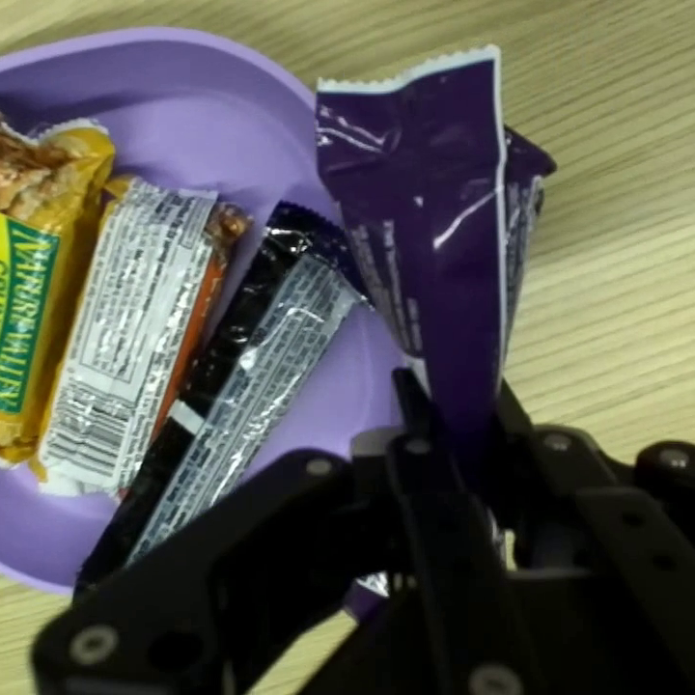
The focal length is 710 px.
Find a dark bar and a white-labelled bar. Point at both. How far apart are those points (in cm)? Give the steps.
Dark bar: pixel (250, 385), depth ≈ 23.3 cm
White-labelled bar: pixel (130, 332), depth ≈ 22.6 cm
Offset in the image plane ≈ 4.1 cm
Depth offset = 23.3 - 22.6 = 0.7 cm
Total distance = √(offset in the image plane² + depth offset²) = √(4.1² + 0.7²) = 4.2 cm
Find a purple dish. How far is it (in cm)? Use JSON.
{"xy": [187, 126], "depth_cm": 23.2}
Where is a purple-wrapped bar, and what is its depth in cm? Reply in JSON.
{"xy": [425, 212], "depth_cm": 12.5}
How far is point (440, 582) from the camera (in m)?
0.088
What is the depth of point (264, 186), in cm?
23.7
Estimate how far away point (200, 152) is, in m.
0.235
